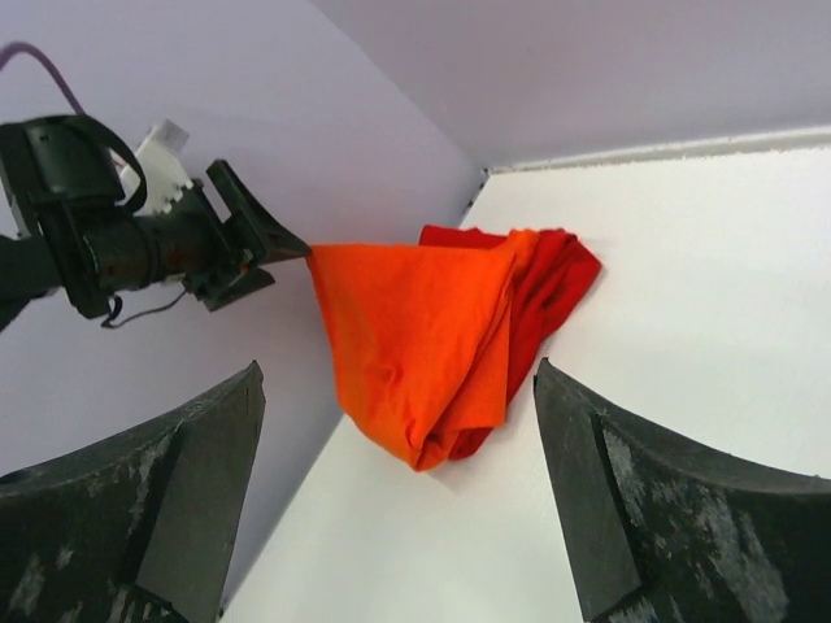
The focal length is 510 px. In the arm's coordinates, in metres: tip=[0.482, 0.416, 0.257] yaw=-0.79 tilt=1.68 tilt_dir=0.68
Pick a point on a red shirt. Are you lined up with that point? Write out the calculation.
Red shirt: at (558, 279)
Going straight down, the gripper lands at: (709, 595)
Error right in the image ≈ -0.009 m
Error up in the image ≈ 0.241 m
Image right, in the arm's axes = (cos(yaw), sin(yaw)) = (cos(-0.79), sin(-0.79)) = (0.704, -0.710)
Image up, in the arm's axes = (-sin(yaw), cos(yaw)) = (0.710, 0.704)
Move = error right · image right + error up · image up = -0.009 · (0.704, -0.710) + 0.241 · (0.710, 0.704) = (0.165, 0.176) m
Goal = tip + move = (0.482, 0.416) + (0.165, 0.176) = (0.647, 0.592) m
Distance to move = √(0.165² + 0.176²) = 0.241 m
Lined up (within 0.02 m)? 0.241 ≥ 0.02, so no
